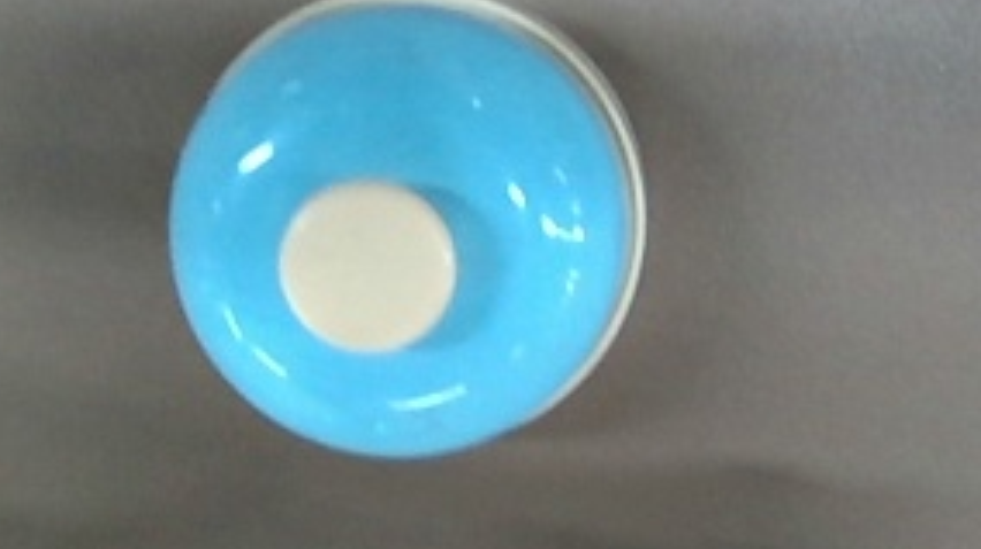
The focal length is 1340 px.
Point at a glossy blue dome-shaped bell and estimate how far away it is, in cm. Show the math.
Location: (405, 198)
Edges: (200, 118), (617, 326)
Span in the image = sqrt((617 - 200)^2 + (326 - 118)^2) = 466 px
True span: about 5.7 cm
Distance = focal length * true span / span in the image = 1340 * 5.7 / 466 = 16.4 cm
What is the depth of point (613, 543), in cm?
19.5
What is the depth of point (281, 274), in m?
0.153
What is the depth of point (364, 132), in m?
0.154
